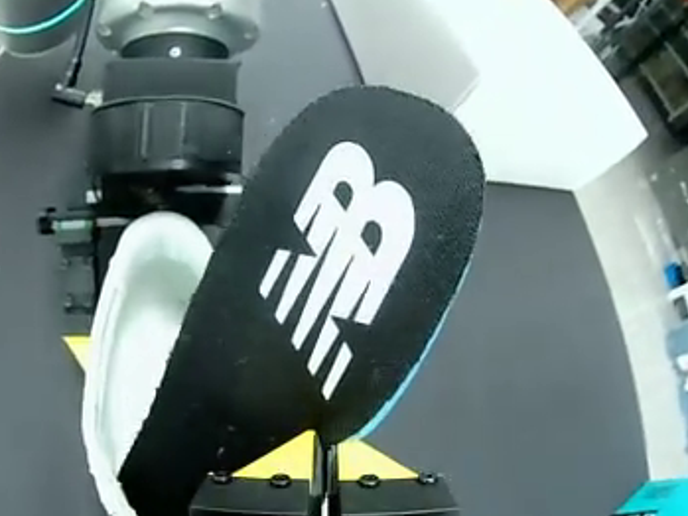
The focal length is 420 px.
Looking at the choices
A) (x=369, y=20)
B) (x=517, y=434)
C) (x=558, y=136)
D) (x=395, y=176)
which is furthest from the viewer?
(x=369, y=20)

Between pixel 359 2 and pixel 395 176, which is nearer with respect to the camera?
pixel 395 176

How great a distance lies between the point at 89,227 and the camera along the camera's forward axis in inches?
7.53

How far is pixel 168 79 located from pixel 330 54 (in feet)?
1.026

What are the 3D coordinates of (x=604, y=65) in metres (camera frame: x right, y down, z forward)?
(2.241, -1.689, 2.815)

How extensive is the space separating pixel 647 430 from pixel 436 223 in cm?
223.9

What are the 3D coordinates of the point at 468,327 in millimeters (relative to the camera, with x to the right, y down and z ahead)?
(109, 60, 353)

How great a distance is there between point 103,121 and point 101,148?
0.041ft

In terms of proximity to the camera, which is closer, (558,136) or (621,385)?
(558,136)

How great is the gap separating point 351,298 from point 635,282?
97.91 inches

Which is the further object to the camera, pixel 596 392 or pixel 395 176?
pixel 596 392

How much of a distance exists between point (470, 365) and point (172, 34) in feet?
1.062

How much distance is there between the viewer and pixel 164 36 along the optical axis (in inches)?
6.91

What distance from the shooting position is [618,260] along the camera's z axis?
194.3cm

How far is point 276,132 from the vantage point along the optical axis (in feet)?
1.182

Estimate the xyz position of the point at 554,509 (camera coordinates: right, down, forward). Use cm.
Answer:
(20.6, 23.6, 31.0)

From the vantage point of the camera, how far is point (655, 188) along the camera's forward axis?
2690 mm

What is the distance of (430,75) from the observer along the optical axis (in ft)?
1.075

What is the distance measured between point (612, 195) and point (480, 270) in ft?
8.001

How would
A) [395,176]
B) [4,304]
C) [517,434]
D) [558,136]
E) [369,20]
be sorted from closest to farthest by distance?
[395,176]
[4,304]
[517,434]
[558,136]
[369,20]

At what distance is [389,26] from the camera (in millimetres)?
375

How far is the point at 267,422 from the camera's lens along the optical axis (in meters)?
0.110

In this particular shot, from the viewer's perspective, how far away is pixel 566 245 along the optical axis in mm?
465
